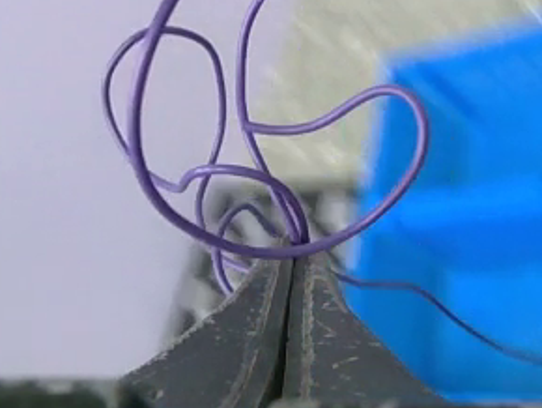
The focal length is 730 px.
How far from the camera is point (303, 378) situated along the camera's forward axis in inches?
3.26

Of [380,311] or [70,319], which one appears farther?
[70,319]

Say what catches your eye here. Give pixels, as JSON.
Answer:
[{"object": "looped purple cable", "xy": [208, 90]}]

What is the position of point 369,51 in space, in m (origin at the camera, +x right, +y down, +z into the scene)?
(0.119, -0.183, 0.867)

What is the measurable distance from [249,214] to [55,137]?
0.236 meters

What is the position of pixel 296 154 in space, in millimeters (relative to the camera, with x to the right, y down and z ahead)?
(32, -60, 884)

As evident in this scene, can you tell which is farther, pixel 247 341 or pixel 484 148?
pixel 484 148

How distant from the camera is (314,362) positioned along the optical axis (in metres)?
0.087

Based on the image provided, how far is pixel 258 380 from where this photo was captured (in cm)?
8.2

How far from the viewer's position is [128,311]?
84.0cm

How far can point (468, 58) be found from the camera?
60.4 centimetres

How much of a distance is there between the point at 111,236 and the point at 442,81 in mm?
404

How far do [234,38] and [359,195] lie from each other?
321 mm

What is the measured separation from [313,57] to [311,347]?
878mm

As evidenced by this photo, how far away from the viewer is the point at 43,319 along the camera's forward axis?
77.4 cm

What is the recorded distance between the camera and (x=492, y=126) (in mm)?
681

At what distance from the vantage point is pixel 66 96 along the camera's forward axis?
796mm

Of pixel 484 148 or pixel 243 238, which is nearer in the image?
pixel 484 148
